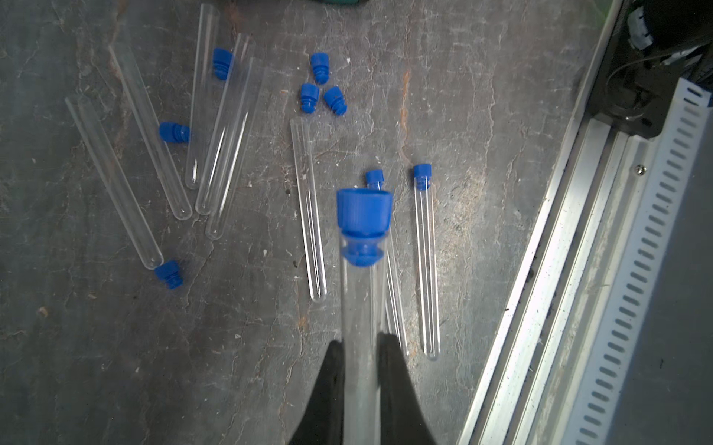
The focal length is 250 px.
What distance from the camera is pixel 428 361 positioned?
221 millimetres

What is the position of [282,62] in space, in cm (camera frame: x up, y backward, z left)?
(13.2, -22.7, 7.1)

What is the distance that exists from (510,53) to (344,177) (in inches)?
7.73

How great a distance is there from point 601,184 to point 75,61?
491mm

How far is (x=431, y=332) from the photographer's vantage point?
22.3 centimetres

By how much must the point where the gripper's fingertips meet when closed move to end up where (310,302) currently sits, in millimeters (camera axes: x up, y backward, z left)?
(-21, -123, 43)

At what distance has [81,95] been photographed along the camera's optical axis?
0.710 ft

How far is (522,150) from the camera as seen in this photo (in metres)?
0.23

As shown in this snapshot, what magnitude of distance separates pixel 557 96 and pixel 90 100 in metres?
0.43

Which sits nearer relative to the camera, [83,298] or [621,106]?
[83,298]

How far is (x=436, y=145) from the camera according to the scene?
0.757 feet

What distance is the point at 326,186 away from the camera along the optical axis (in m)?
0.22

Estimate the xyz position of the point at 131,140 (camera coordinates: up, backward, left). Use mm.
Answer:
(62, -217, 199)

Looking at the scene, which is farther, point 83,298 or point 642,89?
point 642,89

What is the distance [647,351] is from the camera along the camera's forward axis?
0.23 metres

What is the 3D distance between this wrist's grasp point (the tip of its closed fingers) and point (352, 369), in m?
0.005

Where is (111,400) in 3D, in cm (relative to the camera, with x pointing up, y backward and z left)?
(-14.4, -20.7, 20.6)

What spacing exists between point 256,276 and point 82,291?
14.4 centimetres

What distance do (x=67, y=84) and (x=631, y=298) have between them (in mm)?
540

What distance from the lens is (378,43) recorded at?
0.23 metres

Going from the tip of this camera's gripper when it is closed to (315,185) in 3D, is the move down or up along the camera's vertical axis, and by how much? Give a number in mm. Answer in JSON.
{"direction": "up", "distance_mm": 76}

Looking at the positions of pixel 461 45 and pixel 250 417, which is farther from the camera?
pixel 461 45

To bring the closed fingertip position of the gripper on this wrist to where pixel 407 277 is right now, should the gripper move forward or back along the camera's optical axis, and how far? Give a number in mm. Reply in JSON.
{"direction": "forward", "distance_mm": 128}

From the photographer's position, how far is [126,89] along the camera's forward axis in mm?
218

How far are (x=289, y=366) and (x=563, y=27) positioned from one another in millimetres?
395
